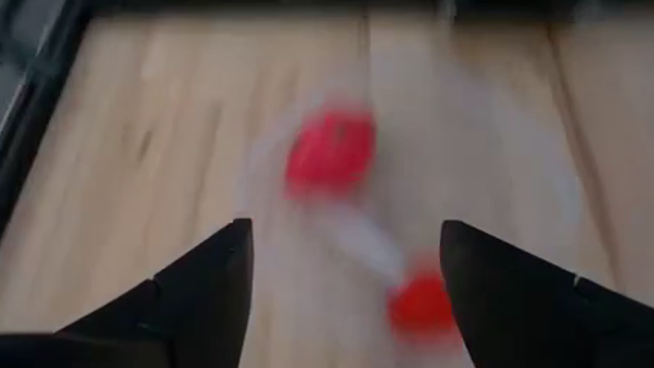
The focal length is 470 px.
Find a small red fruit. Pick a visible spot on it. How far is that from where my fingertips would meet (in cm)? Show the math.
Where the fingertips would meet: at (348, 245), depth ≈ 11.0 cm
Small red fruit: at (332, 153), depth ≈ 28.3 cm
Forward = object depth - fingertip depth = 28.3 - 11.0 = 17.3 cm
Right of the fingertips ≈ 0.7 cm
Down from the fingertips ≈ -2.5 cm
Distance = sqrt(forward^2 + right^2 + down^2) = sqrt(17.3^2 + 0.7^2 + (-2.5)^2) = 17.5 cm
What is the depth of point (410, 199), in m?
0.31
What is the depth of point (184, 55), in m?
0.39
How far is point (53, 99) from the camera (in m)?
0.37
